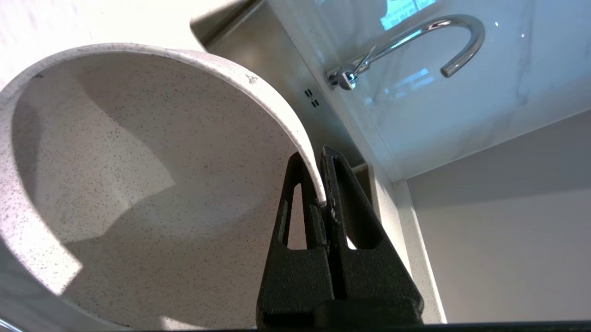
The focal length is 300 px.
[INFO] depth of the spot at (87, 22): 24.9 centimeters.
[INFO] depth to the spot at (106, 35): 26.2 centimeters.
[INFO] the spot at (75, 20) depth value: 24.0 centimeters.
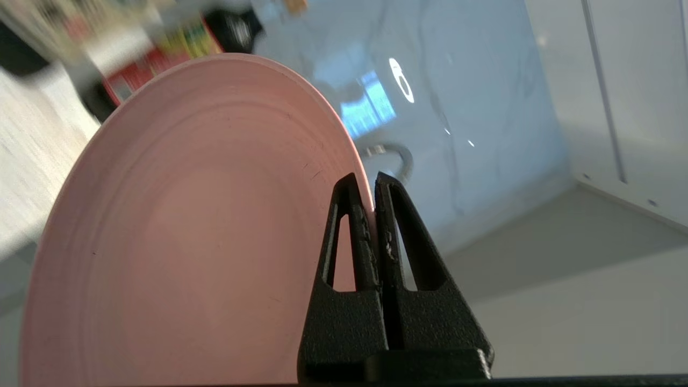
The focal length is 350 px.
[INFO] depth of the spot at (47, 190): 31.1 centimeters.
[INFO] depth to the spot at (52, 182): 32.1 centimeters.
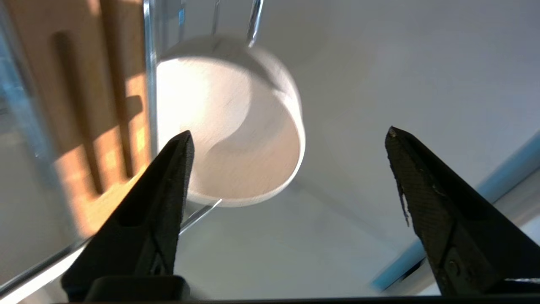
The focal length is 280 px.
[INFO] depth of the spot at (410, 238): 31.0 centimeters.
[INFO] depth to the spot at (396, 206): 30.0 centimeters.
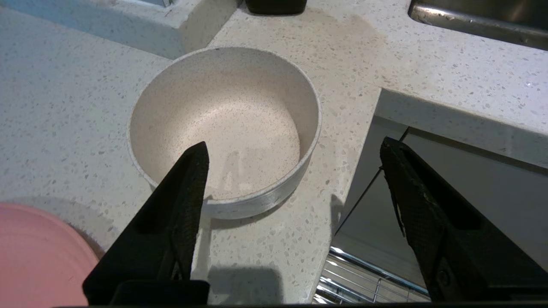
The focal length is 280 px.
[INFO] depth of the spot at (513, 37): 27.6 centimeters.
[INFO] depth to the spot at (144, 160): 17.1 centimeters.
